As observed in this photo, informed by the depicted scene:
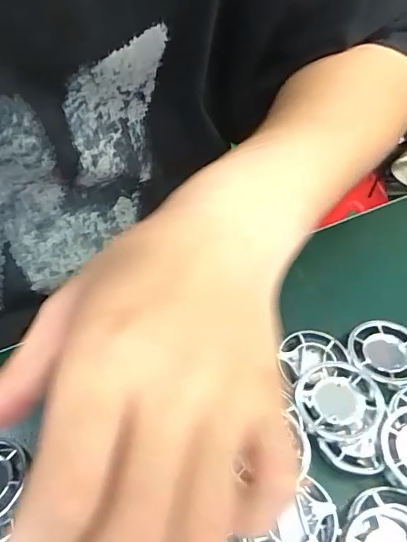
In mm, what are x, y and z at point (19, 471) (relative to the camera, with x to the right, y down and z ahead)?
(-80, 88, 194)

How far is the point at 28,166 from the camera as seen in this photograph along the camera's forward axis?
10.01 inches

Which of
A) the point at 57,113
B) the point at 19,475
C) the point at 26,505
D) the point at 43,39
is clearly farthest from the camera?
the point at 57,113

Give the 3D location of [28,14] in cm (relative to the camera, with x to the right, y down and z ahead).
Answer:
(-7.4, -10.7, 20.7)

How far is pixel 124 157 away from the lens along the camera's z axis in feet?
0.958

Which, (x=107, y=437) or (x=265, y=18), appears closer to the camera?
(x=107, y=437)

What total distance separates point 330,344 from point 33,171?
0.612 feet

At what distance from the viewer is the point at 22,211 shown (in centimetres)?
28.9

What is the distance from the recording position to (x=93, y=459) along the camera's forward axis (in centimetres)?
11.5

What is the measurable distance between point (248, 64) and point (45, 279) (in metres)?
0.184

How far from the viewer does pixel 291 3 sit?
0.267 metres

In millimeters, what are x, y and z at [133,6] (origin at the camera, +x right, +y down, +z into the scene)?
(-33, -120, 229)

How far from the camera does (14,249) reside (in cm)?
29.2

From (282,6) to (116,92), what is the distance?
0.096 metres

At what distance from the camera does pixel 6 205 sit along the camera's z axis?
0.933ft

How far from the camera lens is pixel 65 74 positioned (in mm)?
240

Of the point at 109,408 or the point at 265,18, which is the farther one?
the point at 265,18

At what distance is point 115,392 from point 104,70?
18.7cm

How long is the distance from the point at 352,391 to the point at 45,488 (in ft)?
0.541

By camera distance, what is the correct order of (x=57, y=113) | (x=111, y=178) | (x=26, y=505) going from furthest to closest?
(x=111, y=178), (x=57, y=113), (x=26, y=505)

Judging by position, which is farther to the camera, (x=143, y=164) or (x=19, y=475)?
(x=143, y=164)

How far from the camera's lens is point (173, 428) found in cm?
12.7

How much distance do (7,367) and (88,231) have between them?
0.156 meters
